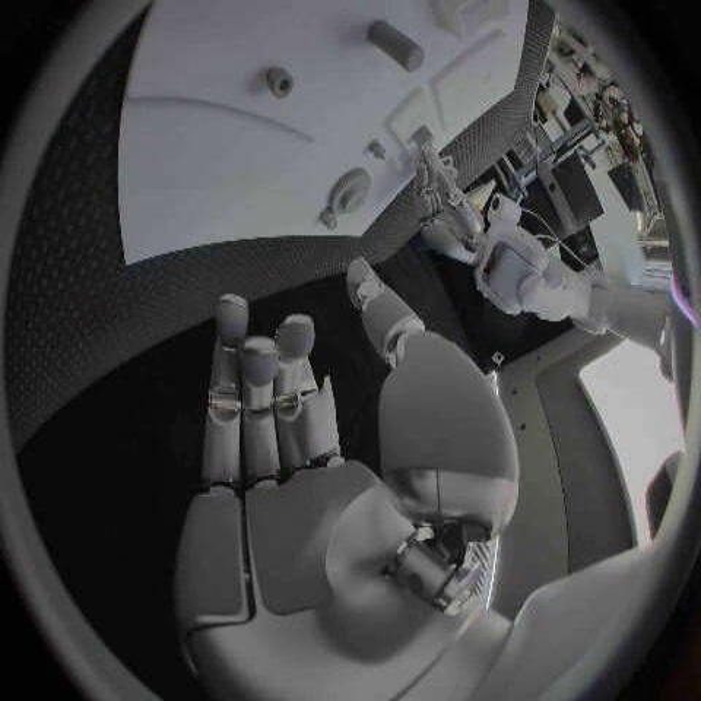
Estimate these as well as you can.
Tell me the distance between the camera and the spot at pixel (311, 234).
About 27.0 centimeters from the camera.
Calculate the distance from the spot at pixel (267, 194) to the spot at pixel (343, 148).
Around 8.5 centimeters.
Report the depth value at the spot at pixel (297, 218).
It's 21.6 centimeters away.
